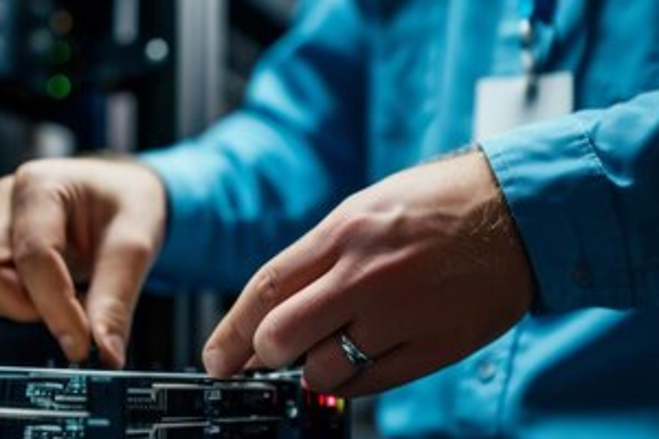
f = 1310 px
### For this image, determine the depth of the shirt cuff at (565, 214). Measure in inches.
27 inches from the camera.

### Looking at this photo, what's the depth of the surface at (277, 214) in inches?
43 inches, roughly.

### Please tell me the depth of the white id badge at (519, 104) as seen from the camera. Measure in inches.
It's roughly 35 inches from the lens.

